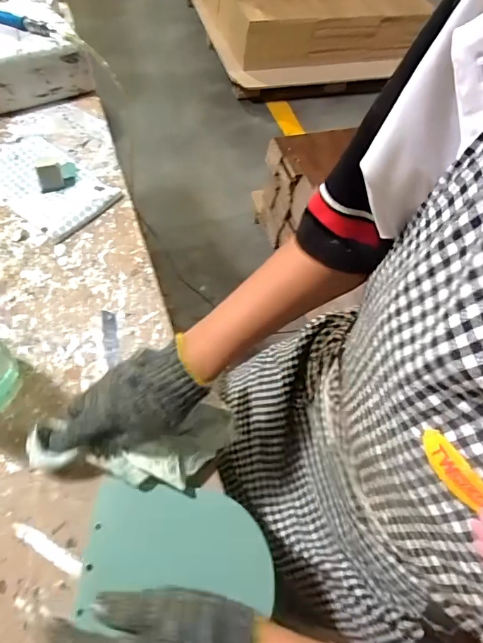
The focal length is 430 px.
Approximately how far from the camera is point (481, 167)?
0.21 metres

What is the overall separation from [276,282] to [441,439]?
202mm

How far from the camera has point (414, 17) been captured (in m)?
2.13

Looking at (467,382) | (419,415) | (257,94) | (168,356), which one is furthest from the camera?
(257,94)

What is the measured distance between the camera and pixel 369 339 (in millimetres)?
310

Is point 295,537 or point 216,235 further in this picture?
point 216,235

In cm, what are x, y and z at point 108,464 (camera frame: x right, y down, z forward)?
(-13.3, 13.9, 45.0)

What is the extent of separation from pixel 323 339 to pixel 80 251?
34.8cm

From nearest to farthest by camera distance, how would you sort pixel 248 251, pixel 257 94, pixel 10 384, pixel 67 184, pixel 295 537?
1. pixel 10 384
2. pixel 295 537
3. pixel 67 184
4. pixel 248 251
5. pixel 257 94

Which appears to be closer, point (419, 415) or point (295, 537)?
point (419, 415)

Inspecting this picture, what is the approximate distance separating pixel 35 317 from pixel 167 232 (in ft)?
3.68

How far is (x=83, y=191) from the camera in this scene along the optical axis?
630 mm

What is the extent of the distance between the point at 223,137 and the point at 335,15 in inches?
36.40

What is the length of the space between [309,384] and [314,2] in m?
2.38

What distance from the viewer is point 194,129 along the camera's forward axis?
2.00m

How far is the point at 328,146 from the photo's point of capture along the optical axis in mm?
1249

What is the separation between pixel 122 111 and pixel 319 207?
181.3cm

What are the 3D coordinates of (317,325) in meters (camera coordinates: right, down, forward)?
(0.093, 0.002, 0.549)

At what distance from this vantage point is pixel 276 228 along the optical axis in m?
1.51

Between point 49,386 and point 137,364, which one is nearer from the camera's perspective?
point 137,364

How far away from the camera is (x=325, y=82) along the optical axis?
2.31 metres

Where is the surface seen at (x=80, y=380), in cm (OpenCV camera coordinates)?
(-18.9, 6.6, 51.2)

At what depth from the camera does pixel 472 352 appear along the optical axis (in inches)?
7.86
